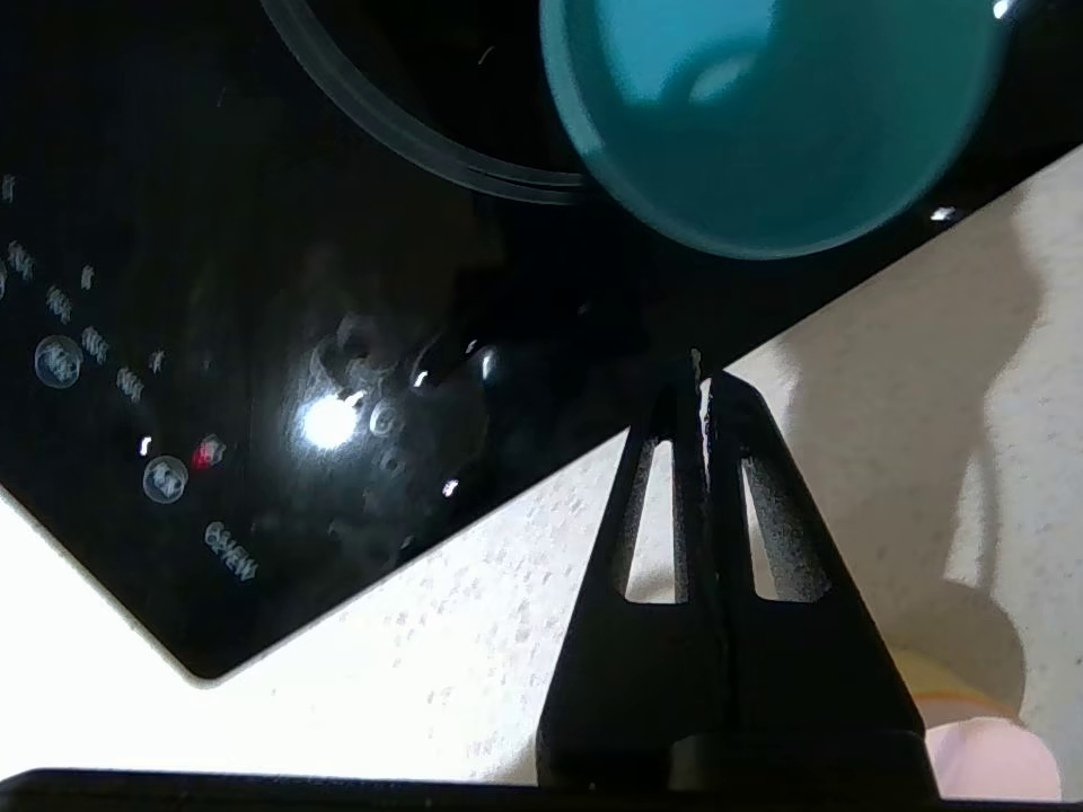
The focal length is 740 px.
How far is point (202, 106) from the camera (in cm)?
21.3
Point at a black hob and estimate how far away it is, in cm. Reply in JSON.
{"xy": [269, 342], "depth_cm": 23.5}
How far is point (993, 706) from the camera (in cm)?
25.4
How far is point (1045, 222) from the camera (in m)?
0.26
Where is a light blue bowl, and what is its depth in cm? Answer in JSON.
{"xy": [771, 116], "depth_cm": 22.9}
